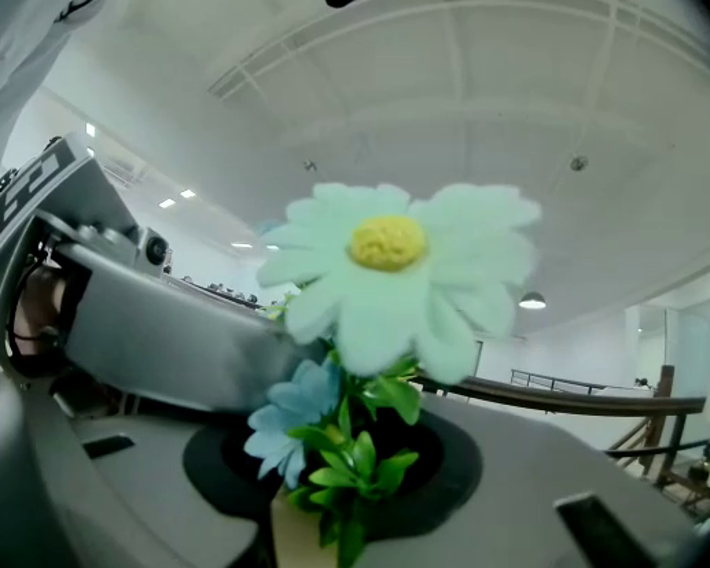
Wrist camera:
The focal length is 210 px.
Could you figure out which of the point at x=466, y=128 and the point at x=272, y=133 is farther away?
Looks like the point at x=272, y=133.
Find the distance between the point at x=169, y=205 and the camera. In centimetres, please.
Approximately 428 cm.
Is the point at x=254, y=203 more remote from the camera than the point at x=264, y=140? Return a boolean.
true
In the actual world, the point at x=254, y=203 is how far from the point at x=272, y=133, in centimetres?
The distance is about 113 cm.
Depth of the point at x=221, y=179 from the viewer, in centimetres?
About 237 cm from the camera.
